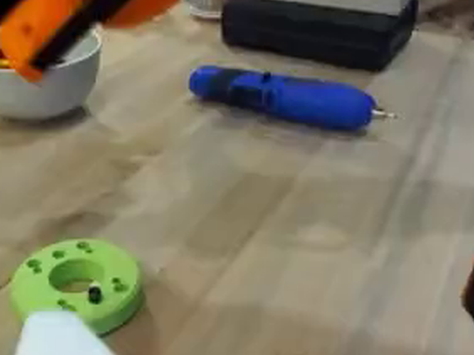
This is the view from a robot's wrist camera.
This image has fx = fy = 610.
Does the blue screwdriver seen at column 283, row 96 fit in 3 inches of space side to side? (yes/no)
Yes.

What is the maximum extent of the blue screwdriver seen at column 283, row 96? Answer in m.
0.207 meters.

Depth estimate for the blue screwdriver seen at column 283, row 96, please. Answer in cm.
64.0 centimeters.

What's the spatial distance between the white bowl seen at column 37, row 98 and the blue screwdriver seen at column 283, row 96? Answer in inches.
9.9 inches.

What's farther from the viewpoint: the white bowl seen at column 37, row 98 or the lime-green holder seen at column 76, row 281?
The white bowl.

